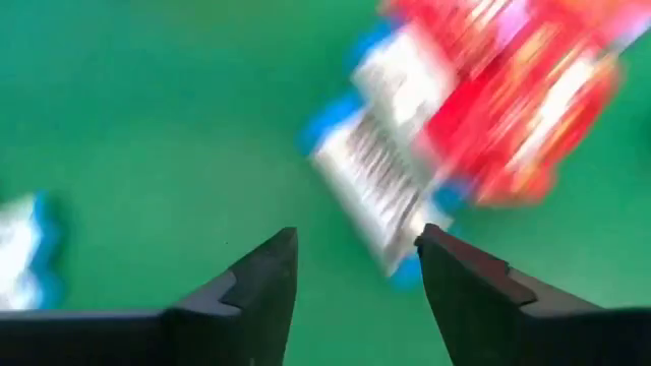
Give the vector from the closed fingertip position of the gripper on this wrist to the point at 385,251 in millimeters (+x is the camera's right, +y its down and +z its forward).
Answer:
(15, 14, 50)

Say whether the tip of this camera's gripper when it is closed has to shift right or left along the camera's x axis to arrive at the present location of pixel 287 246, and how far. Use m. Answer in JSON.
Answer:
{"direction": "left", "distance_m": 0.022}

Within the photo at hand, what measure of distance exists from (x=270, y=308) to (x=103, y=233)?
0.174 metres

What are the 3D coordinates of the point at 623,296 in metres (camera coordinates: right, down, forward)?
(0.132, 0.051, 0.148)

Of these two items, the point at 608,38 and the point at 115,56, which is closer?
the point at 608,38

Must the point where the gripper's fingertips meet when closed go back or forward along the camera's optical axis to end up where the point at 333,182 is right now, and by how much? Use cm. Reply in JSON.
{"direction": "forward", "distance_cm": 6.2}

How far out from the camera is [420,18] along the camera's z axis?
15.7 cm

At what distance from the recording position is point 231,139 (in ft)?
0.597

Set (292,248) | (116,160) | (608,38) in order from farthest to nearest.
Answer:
1. (116,160)
2. (608,38)
3. (292,248)

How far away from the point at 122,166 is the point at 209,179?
0.185 ft

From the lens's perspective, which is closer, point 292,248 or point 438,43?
point 292,248

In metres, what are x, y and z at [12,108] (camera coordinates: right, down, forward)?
(-0.203, -0.048, 0.208)

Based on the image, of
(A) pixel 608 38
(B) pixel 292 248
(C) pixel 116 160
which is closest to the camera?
(B) pixel 292 248

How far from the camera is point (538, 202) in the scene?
0.155 meters

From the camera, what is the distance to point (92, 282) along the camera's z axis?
0.193 metres

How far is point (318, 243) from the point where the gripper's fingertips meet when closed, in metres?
0.066

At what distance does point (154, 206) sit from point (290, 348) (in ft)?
0.361

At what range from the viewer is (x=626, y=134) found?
150 mm

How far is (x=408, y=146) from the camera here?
0.520ft

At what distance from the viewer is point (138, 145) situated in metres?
0.192

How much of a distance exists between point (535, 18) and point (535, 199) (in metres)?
0.082

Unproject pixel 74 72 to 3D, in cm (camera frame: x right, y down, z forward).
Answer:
(-15.8, -6.8, 20.1)

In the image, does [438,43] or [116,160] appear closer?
[438,43]

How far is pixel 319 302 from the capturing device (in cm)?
17.1

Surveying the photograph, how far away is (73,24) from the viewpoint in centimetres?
20.2

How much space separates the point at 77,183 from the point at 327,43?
17.0 cm

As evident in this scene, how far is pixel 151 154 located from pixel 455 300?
0.180 metres
